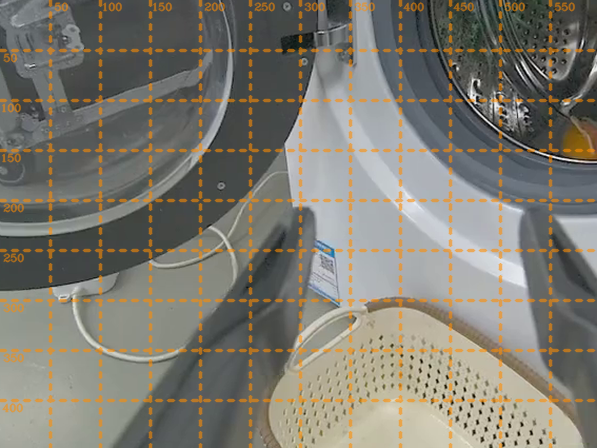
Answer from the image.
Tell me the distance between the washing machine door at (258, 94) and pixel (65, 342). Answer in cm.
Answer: approx 54.3 cm
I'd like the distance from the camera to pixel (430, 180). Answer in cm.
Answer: Somewhere near 54.0 cm.
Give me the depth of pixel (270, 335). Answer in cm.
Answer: Pixel (270, 335) sits about 8.8 cm away.
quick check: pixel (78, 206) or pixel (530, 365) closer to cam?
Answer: Pixel (78, 206).
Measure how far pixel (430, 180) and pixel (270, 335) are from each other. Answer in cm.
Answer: Straight line: 47.9 cm.
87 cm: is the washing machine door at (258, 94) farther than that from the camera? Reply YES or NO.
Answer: NO
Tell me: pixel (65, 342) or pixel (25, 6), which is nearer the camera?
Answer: That would be pixel (25, 6).
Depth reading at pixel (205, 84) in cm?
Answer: It's about 42.1 cm away.
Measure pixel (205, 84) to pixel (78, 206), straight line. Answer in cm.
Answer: ~13.4 cm
